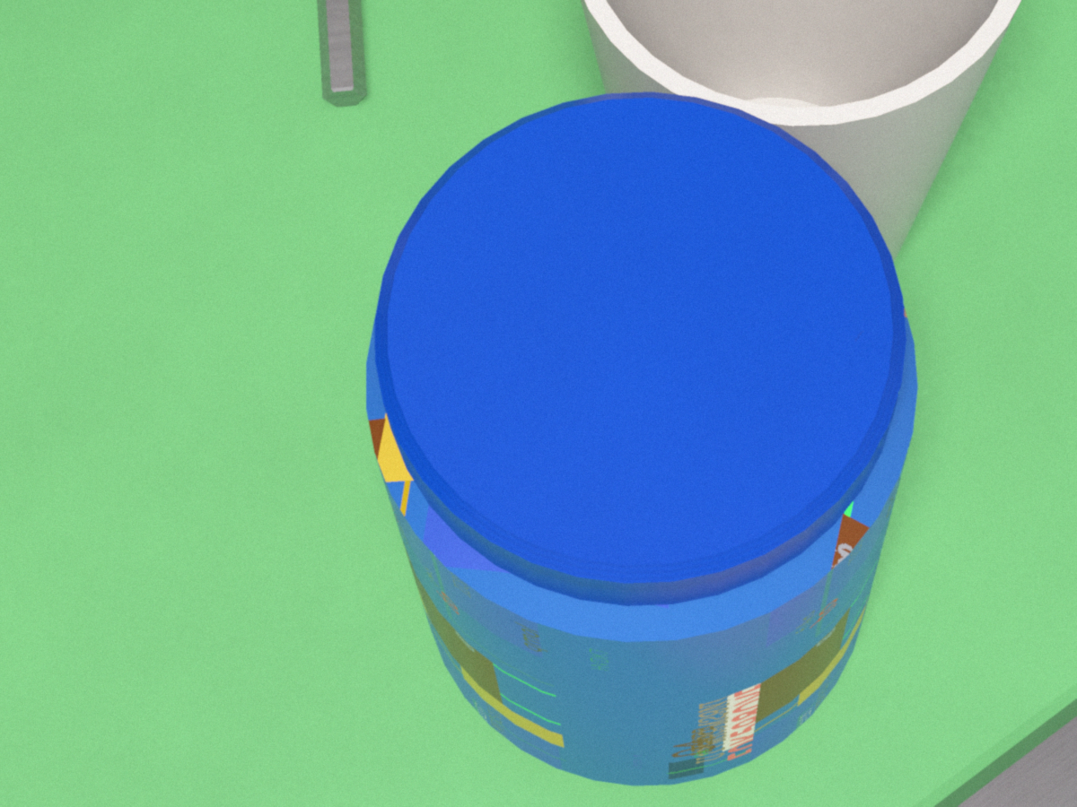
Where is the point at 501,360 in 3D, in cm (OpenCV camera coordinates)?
(-0.5, -0.6, 35.5)

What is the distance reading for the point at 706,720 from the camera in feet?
1.342

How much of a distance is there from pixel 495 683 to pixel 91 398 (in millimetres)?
116

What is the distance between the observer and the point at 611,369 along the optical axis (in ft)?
1.159

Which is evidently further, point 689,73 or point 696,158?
point 689,73

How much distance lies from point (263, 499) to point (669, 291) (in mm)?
144

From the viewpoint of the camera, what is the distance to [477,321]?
357mm

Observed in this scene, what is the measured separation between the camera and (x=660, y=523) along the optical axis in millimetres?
345

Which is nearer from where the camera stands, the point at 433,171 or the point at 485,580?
the point at 485,580

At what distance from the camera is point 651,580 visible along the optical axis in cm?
34.4

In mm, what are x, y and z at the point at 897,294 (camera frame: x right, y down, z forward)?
(50, -15, 357)

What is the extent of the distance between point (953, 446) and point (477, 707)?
102 mm

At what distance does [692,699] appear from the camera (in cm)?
39.4

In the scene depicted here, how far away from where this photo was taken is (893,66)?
1.537ft

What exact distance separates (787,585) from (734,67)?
0.511ft

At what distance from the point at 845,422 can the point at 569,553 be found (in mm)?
42

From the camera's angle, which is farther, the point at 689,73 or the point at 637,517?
the point at 689,73

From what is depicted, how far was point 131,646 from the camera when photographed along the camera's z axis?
46.9 cm

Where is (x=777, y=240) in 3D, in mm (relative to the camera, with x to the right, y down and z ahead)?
(34, -23, 359)

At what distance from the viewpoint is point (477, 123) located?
1.653 feet

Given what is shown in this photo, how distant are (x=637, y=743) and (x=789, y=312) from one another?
96mm
